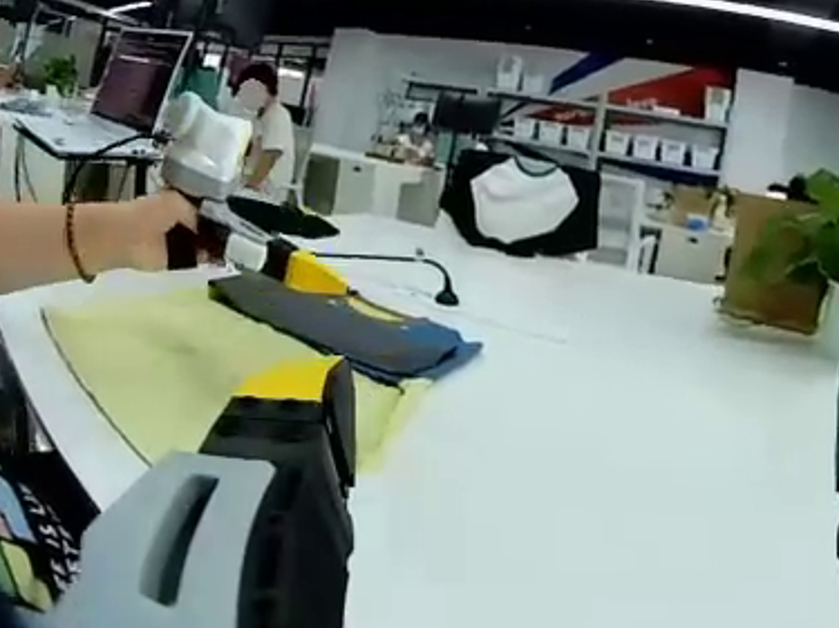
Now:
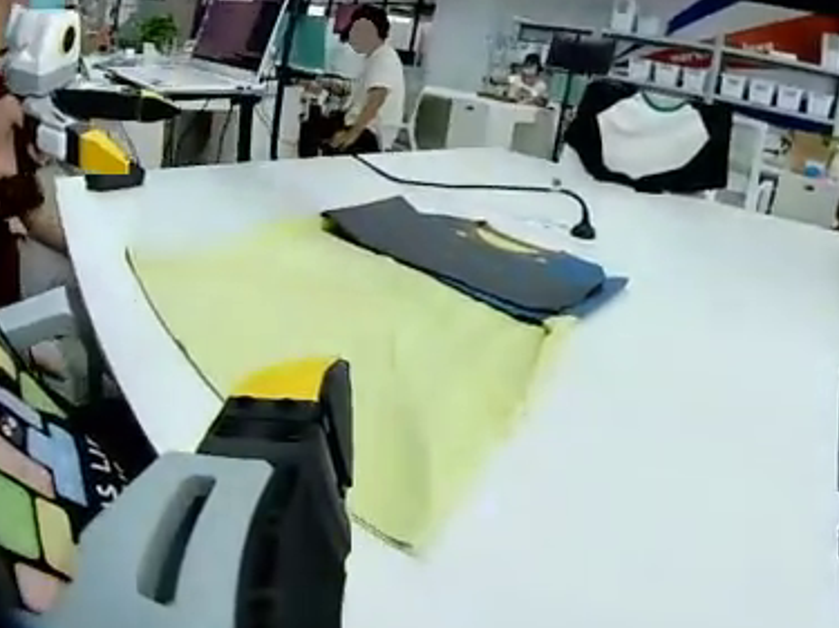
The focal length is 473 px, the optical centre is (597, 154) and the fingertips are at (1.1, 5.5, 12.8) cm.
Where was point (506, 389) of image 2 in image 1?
[363, 444]
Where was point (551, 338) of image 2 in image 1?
[404, 400]
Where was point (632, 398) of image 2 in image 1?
[474, 453]
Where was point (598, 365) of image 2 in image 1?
[449, 427]
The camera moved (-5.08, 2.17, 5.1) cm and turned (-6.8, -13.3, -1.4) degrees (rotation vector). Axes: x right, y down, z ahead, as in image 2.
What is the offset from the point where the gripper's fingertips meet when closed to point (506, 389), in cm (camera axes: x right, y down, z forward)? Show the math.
In image 1: (363, 444)
Lens distortion: too large to triangulate
Depth by eye ≈ 28.3 cm
Right of the camera ≈ -6.1 cm
Down from the camera ≈ 15.8 cm
Offset = (right, down, depth) − fingertips = (-6.1, 15.8, 28.3) − (1.1, 5.5, 12.8) = (-7.2, 10.3, 15.5) cm
If I closed now, would that point be between the fingertips? no
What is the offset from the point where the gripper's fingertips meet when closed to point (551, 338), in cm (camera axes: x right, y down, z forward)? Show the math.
In image 1: (404, 400)
Lens distortion: too large to triangulate
Depth by eye ≈ 35.5 cm
Right of the camera ≈ -3.7 cm
Down from the camera ≈ 14.7 cm
Offset = (right, down, depth) − fingertips = (-3.7, 14.7, 35.5) − (1.1, 5.5, 12.8) = (-4.8, 9.2, 22.7) cm
If I closed now, would that point be between the fingertips? no
